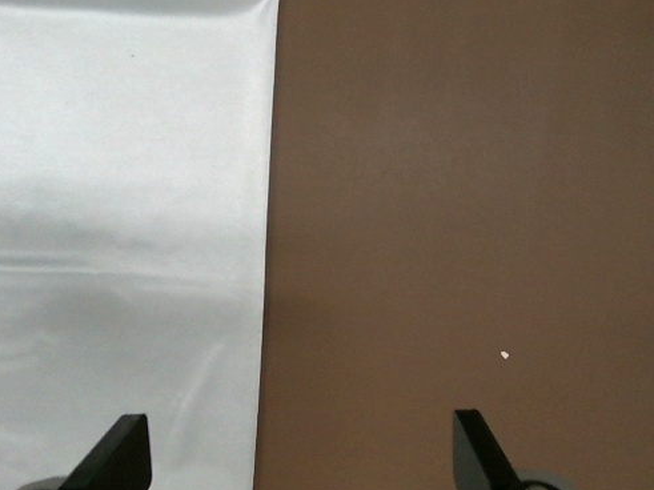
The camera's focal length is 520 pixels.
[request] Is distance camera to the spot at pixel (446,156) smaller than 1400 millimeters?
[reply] yep
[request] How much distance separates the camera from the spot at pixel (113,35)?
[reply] 563 millimeters
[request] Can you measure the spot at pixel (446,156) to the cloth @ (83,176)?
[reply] 414 millimeters
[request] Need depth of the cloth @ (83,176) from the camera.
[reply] 583 millimeters
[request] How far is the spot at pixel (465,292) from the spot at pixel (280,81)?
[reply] 325 millimeters
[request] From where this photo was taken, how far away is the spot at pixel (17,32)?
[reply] 561 millimeters
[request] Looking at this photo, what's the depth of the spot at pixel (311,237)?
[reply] 599 millimeters
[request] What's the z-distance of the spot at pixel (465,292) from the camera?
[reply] 610 millimeters
